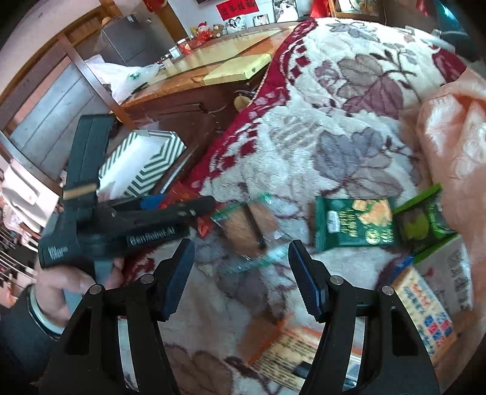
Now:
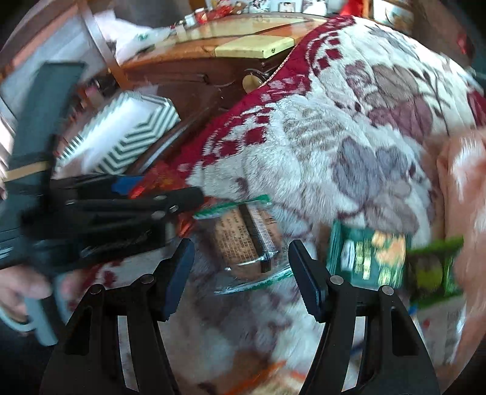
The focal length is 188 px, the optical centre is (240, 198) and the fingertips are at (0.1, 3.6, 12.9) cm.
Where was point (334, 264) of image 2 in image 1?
[323, 232]
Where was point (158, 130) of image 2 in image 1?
[170, 158]
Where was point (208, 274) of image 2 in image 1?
[224, 258]
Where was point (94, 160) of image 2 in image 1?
[119, 189]
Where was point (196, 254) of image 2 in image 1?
[212, 245]
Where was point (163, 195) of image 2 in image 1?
[182, 204]
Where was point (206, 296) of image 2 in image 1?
[224, 275]
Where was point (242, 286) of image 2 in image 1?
[251, 263]
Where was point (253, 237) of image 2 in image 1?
[255, 226]
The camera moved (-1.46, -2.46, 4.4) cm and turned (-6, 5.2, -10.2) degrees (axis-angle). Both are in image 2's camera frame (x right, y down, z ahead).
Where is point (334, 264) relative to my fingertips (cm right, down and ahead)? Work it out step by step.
Match in image 1: (323, 232)
Lens distortion: too large to triangulate
Estimated depth ≈ 11.9 cm
Right of the camera ≈ 6.9 cm
Down from the camera ≈ 4.8 cm
Offset = (right, down, depth) - fingertips = (6.9, 4.8, 11.9) - (0.1, 3.6, 12.9) = (6.8, 1.2, -1.0) cm
Would the fingertips close on that exact spot? no
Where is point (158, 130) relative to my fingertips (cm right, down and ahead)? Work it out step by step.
Match in image 1: (170, 158)
Lens distortion: too large to triangulate
Estimated depth ≈ 22.0 cm
Right of the camera ≈ -10.8 cm
Down from the camera ≈ -9.0 cm
Offset = (right, down, depth) - fingertips = (-10.8, -9.0, 22.0) - (0.1, 3.6, 12.9) = (-10.9, -12.6, 9.1) cm
Would the fingertips close on that exact spot? no
